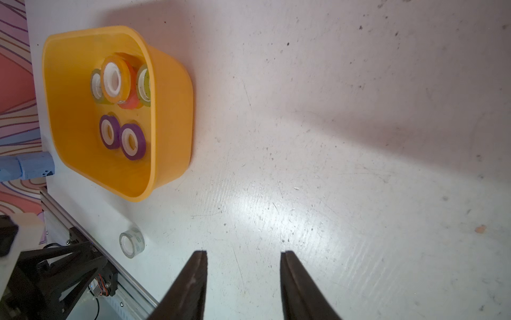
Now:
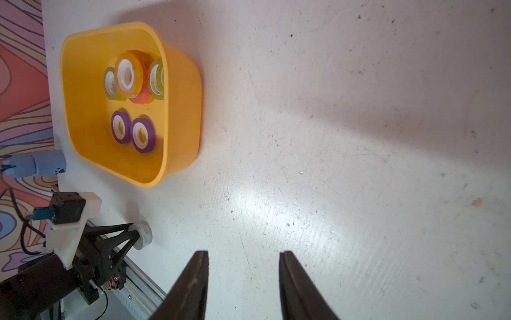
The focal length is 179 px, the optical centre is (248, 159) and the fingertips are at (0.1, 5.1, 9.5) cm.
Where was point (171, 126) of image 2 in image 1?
[158, 137]
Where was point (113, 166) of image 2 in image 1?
[101, 176]
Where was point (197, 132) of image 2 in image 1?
[188, 141]
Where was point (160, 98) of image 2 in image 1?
[149, 105]
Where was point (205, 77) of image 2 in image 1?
[197, 84]
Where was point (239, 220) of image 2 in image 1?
[232, 233]
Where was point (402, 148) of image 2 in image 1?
[403, 169]
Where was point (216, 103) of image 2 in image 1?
[208, 111]
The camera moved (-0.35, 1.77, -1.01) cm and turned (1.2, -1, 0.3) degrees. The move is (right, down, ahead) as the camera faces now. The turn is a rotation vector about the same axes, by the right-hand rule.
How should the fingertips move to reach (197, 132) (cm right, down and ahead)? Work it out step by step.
Match in image 1: (188, 141)
Lens distortion: small
Corrected for the turn = (188, 141) rotated by (-1.2, 1, -0.3) degrees = (191, 145)
Shift in y = 145 - 132 = 13 px
Pixels from centre = 145 - 159 = -14 px
Depth = (focal length * move down - pixels from centre * move ahead) / shift = (179 * 1.77 - (-14) * (-1.01)) / 13 = (316.83 - 14.14) / 13 = 302.69 / 13 = 23.3 cm
Right of the camera ≈ -6.7 cm
Down from the camera ≈ -3.3 cm
From the fingertips = (right, down, depth) - fingertips = (-6.7, -3.3, 23.3) - (0.1, 5.1, 9.5) = (-6.8, -8.4, 13.8) cm
Is that point where the fingertips would close? no
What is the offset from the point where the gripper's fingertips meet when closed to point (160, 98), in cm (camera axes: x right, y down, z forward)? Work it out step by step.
Match in image 1: (149, 105)
Lens distortion: small, but non-square pixels can throw off triangulation
Depth by eye ≈ 24.4 cm
Right of the camera ≈ -11.9 cm
Down from the camera ≈ -7.7 cm
From the fingertips = (right, down, depth) - fingertips = (-11.9, -7.7, 24.4) - (0.1, 5.1, 9.5) = (-12.0, -12.8, 14.9) cm
Is that point where the fingertips would close? no
